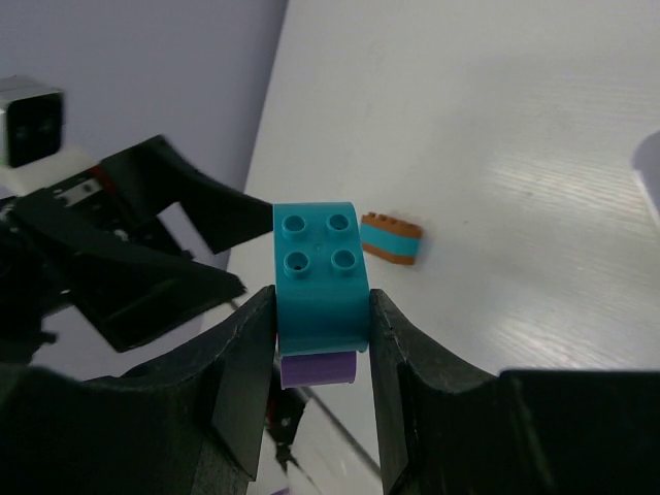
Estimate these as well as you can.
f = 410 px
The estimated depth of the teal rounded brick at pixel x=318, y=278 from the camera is 14 centimetres.
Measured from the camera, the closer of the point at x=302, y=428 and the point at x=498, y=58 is the point at x=498, y=58.
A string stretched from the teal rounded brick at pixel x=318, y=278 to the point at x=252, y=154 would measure 72 centimetres.
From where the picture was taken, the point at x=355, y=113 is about 52 centimetres away.
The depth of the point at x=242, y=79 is 76 centimetres.
